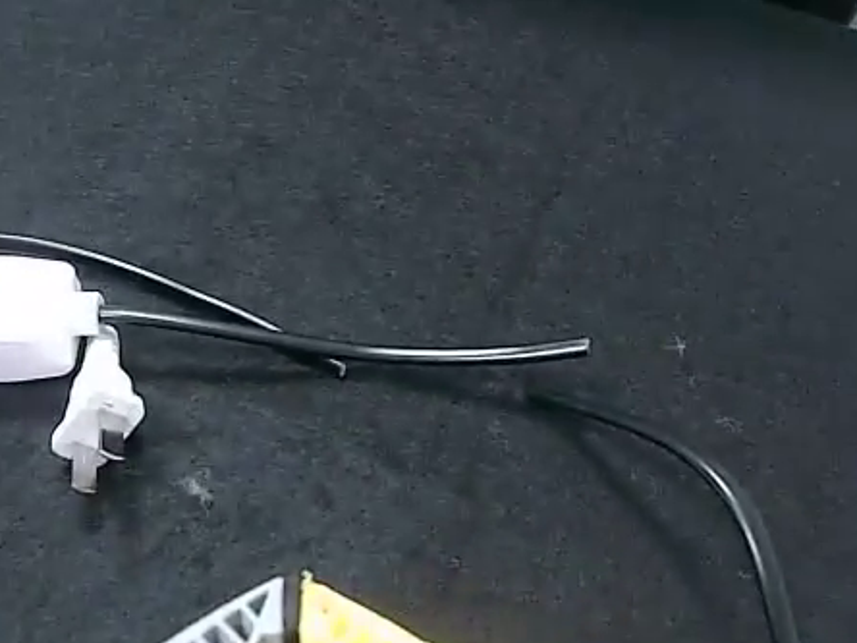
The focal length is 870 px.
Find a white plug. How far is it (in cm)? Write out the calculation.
Location: (105, 408)
Edges: (74, 489), (120, 365)
Size in pixels = √((120 − 74)² + (489 − 365)²) = 132 px
Physical size ≈ 3.3 cm
Depth = focal length × physical size ÷ size in pixels = 870 × 3.3 ÷ 132 = 21.8 cm
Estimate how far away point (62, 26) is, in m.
0.32
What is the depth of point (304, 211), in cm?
27.6
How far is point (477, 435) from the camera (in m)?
0.23
